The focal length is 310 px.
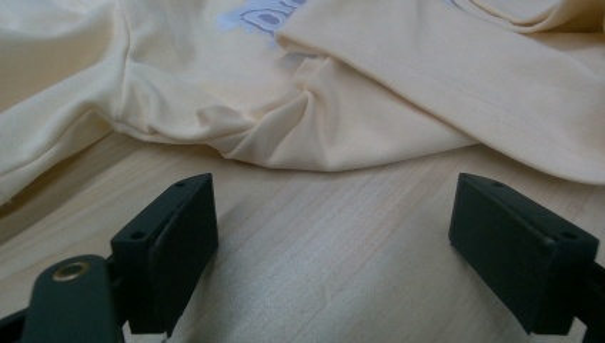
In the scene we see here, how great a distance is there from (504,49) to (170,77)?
0.137 m

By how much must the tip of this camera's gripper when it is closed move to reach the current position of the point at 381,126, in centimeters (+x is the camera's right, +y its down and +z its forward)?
(2.0, -2.4, 0.6)

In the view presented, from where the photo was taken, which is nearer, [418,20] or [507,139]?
[507,139]

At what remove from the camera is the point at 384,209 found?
0.349 ft

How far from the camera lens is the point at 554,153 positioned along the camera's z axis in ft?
0.363

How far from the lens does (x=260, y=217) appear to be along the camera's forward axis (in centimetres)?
10.5

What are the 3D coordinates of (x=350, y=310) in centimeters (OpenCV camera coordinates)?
(1.4, 4.0, 8.7)

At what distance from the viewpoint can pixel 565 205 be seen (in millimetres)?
107

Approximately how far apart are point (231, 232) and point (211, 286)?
0.059 feet

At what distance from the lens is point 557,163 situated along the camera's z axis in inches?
4.31

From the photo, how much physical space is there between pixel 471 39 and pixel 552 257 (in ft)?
0.358

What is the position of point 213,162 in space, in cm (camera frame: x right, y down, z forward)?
(-3.4, -0.3, 11.8)

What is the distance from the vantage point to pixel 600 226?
0.336 ft

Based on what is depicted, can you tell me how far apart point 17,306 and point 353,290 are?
0.091m

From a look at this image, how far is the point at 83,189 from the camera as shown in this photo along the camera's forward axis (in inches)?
4.37

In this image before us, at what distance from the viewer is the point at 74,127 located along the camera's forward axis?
0.344ft

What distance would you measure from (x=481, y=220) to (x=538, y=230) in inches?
0.61

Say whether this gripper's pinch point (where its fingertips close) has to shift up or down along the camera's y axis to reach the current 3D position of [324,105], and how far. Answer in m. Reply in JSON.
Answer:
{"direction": "up", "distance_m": 0.032}

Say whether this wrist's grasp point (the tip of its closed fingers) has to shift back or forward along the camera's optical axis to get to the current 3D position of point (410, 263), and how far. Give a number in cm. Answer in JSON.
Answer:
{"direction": "back", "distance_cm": 1.7}

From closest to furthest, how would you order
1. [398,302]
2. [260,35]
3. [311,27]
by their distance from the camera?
[398,302]
[311,27]
[260,35]

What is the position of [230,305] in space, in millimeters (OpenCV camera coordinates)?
(-20, 38, 88)

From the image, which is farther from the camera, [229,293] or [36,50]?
[36,50]

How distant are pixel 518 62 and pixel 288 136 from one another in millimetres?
97

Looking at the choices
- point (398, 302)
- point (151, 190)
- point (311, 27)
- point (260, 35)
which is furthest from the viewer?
point (260, 35)

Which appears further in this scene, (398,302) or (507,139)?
(507,139)

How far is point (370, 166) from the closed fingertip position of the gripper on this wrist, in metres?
0.018

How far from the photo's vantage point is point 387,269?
0.094 m
